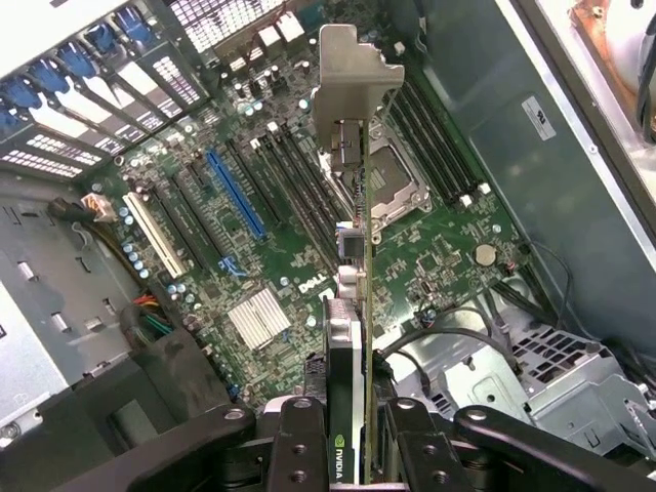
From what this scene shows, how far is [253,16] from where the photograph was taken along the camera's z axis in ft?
1.073

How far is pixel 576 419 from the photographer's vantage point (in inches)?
11.87

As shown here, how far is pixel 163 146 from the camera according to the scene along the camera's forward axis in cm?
36.9

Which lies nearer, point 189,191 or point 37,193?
point 37,193

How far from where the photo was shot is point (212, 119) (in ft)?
1.213

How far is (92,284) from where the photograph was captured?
308 mm

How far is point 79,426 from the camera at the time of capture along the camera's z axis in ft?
0.738

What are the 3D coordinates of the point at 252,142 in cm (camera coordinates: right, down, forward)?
(-6.4, -9.3, 34.8)

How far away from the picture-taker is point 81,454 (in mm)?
225

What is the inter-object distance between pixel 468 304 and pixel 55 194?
0.379 m

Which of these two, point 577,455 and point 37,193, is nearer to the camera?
point 577,455

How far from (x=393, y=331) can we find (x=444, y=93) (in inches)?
8.85

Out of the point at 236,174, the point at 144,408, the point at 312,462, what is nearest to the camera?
the point at 312,462

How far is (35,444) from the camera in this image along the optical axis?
224 mm

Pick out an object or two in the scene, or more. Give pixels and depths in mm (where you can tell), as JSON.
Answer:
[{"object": "processor socket", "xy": [396, 179], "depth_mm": 373}, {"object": "gpu", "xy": [353, 308]}]

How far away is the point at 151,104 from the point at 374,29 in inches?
8.30

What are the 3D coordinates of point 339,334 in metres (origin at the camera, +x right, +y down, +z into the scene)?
(0.004, 0.028, 0.136)

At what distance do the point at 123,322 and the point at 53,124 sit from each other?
0.149 m
